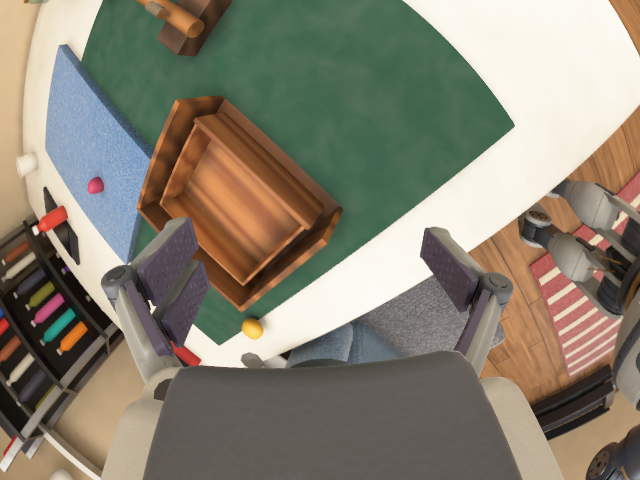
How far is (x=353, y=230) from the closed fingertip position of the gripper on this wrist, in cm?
23.5

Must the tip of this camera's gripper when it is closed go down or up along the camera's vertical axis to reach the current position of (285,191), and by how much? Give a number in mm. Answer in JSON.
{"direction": "up", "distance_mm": 62}

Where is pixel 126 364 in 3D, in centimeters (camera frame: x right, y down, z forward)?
(-144.4, 92.9, 139.1)

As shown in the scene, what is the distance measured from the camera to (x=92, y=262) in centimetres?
73.3

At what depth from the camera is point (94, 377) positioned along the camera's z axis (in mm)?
1149

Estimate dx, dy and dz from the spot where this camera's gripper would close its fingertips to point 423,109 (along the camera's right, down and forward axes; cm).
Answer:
(12.4, -15.5, 12.3)

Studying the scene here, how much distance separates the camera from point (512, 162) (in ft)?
0.84

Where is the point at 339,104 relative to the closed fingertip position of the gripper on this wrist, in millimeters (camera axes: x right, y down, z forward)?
(28, -166, 148)

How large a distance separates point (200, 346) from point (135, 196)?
1.706 ft

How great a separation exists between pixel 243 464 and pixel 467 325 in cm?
8.5

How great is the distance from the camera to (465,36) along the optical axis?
0.655 ft

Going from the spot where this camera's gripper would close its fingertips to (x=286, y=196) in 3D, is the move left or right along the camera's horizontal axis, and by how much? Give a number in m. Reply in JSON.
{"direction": "left", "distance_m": 0.035}

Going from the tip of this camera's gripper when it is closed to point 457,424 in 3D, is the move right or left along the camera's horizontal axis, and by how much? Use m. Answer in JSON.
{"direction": "right", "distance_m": 0.015}

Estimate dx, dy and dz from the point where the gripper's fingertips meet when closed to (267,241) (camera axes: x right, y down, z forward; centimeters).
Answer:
(-7.8, -0.2, 26.9)

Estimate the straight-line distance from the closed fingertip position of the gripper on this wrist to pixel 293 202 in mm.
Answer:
179

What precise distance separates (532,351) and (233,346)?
1950 mm

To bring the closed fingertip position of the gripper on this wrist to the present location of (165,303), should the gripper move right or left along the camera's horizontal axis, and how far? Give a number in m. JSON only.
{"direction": "left", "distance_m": 0.065}

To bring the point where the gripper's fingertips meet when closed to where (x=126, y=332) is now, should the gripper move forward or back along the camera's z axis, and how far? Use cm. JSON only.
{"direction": "back", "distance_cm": 7.5}

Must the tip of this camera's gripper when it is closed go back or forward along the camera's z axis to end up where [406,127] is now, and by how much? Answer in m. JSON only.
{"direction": "forward", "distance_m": 0.140}

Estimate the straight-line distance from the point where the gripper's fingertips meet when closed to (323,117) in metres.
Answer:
0.22
